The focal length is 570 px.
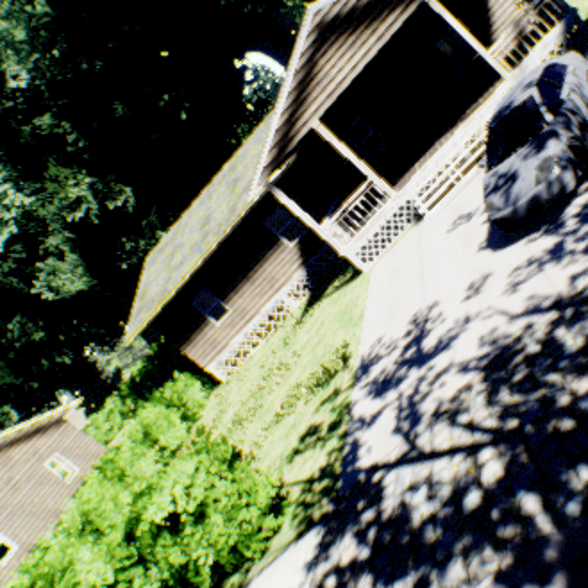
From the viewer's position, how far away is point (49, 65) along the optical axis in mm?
32930

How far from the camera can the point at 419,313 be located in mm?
11928

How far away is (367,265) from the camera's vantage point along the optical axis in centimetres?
1881

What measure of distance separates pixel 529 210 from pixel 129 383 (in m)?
57.2

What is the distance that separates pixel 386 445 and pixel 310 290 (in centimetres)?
1692

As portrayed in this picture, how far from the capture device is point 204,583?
34.8 feet

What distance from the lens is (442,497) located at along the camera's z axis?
6892 mm

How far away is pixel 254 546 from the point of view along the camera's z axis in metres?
10.3

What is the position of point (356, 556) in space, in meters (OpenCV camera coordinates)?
(0.87, 3.26, 7.75)

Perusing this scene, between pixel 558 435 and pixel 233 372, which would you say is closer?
pixel 558 435

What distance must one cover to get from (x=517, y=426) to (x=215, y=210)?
2098 cm

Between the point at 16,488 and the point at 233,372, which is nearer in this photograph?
the point at 233,372

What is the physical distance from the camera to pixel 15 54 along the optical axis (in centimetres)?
3481

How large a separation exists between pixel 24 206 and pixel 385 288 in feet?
168

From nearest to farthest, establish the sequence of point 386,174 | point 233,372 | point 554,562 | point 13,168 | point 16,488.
point 554,562, point 386,174, point 233,372, point 16,488, point 13,168

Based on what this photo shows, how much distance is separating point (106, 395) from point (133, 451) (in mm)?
49316

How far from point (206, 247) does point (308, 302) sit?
4.70 m

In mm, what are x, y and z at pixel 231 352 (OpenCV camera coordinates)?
(-2577, 2451, 26966)

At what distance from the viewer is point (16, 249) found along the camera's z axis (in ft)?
194

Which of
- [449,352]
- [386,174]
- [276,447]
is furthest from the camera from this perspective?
[386,174]

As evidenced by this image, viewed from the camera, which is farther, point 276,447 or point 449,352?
point 276,447

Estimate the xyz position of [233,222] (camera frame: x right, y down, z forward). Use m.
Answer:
(-2.26, -2.93, 22.99)

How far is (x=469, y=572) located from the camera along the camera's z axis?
578 cm
